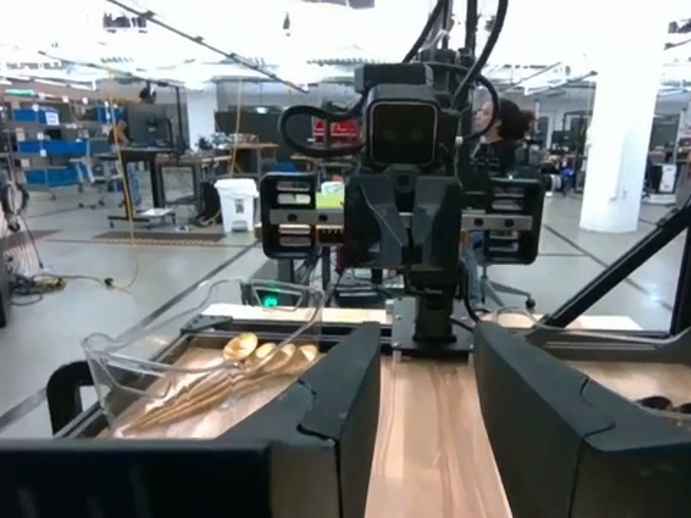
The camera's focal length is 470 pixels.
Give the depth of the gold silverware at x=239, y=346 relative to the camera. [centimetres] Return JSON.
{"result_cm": 67}
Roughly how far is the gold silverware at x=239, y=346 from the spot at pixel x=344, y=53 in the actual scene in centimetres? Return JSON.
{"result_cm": 507}
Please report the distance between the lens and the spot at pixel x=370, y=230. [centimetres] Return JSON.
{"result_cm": 29}
